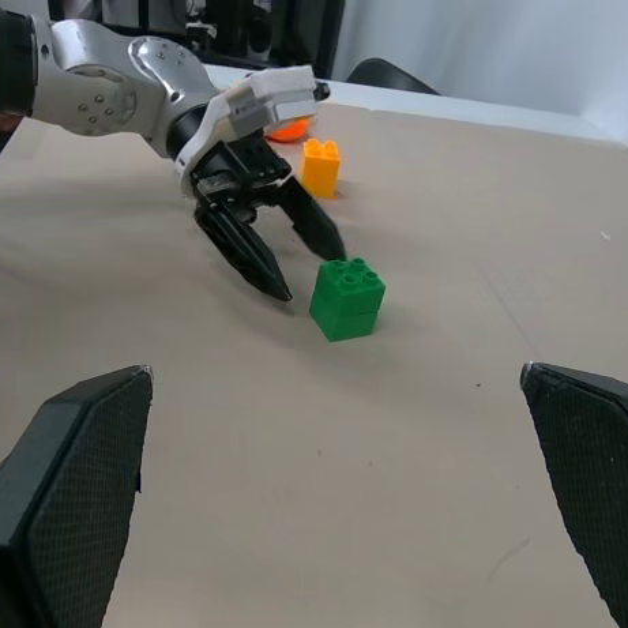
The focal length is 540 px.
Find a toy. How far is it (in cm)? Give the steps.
Location: (350, 292)
Opposite edges: (337, 339), (357, 257)
Apparent size = sqrt((357 - 337)**2 + (339 - 257)**2) = 84 px
Real size ~ 5.2 cm
Distance from the camera = focal length * real size / apparent size = 540 * 5.2 / 84 = 33.4 cm
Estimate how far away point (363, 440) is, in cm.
27.3
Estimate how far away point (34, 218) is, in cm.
37.5
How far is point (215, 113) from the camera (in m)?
0.30
